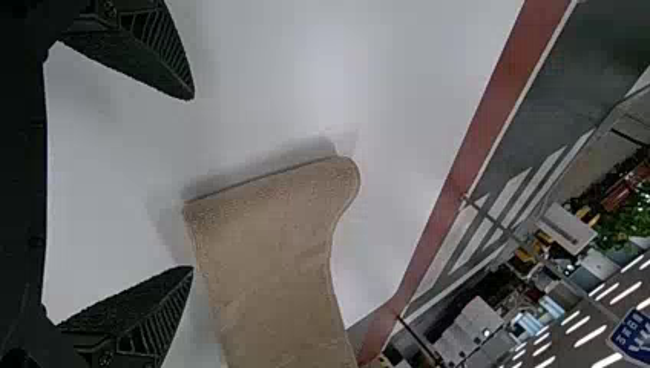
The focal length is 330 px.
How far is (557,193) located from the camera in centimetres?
656.6

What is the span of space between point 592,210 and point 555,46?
23.430 feet

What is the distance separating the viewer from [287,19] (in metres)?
0.243

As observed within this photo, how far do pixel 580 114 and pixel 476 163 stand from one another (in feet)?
7.091

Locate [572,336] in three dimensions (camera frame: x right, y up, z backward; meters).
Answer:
(6.041, -3.762, -8.023)

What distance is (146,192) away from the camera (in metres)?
0.263

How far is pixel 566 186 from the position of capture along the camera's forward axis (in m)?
6.675

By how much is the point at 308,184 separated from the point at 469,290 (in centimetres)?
904.7

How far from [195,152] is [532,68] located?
3048 mm

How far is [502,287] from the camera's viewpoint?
832.5 centimetres

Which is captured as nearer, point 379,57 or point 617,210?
point 379,57

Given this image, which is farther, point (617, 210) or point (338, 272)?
point (617, 210)

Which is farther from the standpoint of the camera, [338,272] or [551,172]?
[551,172]

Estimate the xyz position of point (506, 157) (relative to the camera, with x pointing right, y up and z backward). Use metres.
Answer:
(1.953, 0.275, -3.554)

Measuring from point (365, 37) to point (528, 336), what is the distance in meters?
10.879

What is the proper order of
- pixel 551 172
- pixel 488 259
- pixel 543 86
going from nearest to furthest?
pixel 543 86
pixel 551 172
pixel 488 259

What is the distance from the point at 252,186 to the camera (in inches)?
12.49

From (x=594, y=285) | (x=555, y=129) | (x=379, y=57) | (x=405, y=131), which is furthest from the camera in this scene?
(x=594, y=285)

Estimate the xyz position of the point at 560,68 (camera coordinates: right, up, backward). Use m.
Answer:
(2.074, 1.010, -2.899)

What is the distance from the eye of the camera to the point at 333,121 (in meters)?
0.338

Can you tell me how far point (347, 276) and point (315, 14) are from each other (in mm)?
474

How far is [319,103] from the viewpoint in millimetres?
312

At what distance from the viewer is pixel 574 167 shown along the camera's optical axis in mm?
6046
